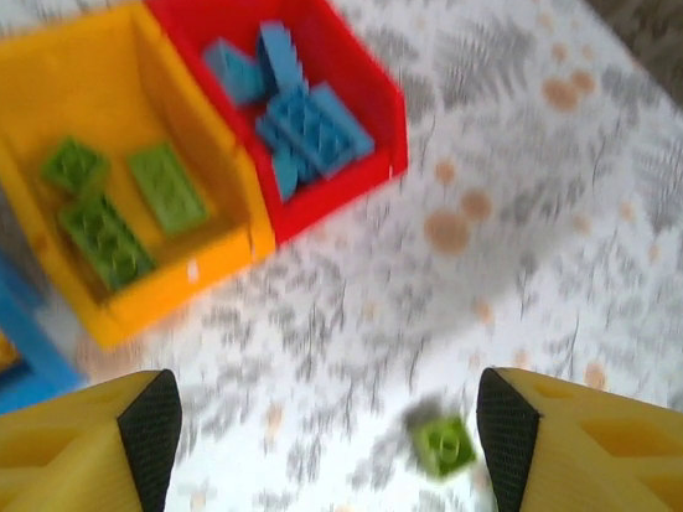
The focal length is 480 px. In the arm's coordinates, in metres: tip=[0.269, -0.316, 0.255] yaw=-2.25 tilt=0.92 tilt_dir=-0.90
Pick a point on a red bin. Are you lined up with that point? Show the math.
Red bin: pixel (334, 184)
Where the gripper would land if lowered straight down: (225, 425)
Error right in the picture ≈ 0.059 m
Error up in the picture ≈ 0.149 m
Picture right, in the arm's axes = (cos(yaw), sin(yaw)) = (cos(-2.25), sin(-2.25)) = (-0.628, -0.778)
Picture up, in the arm's axes = (-sin(yaw), cos(yaw)) = (0.778, -0.628)
Move = error right · picture right + error up · picture up = 0.059 · (-0.628, -0.778) + 0.149 · (0.778, -0.628) = (0.079, -0.139) m
Target = tip + move = (0.269, -0.316) + (0.079, -0.139) = (0.348, -0.455) m
Distance to move = √(0.079² + (-0.139)²) = 0.160 m
Lined up (within 0.02 m)? 0.160 ≥ 0.02, so no
